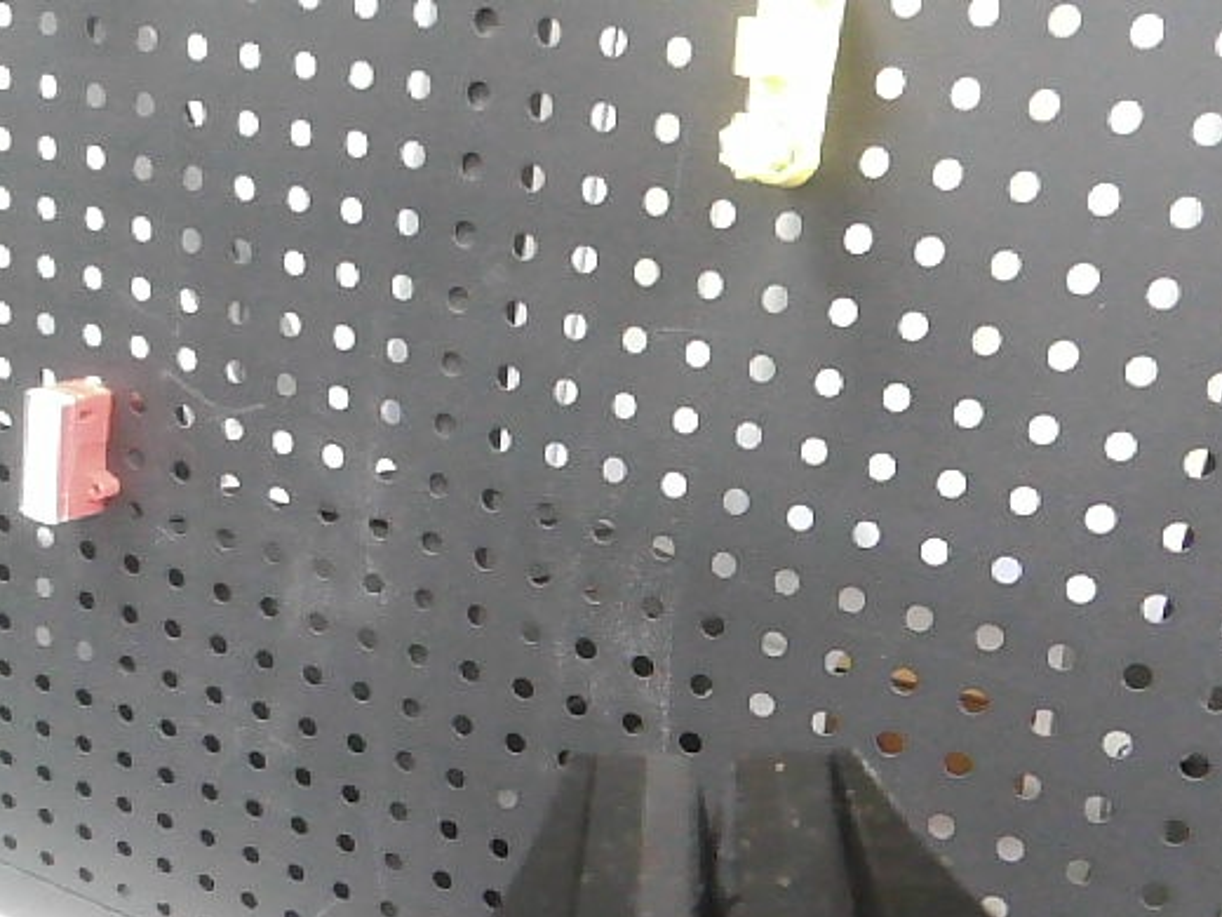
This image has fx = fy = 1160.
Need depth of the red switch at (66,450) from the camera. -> 32.3 cm
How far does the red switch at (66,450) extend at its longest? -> 3.9 cm
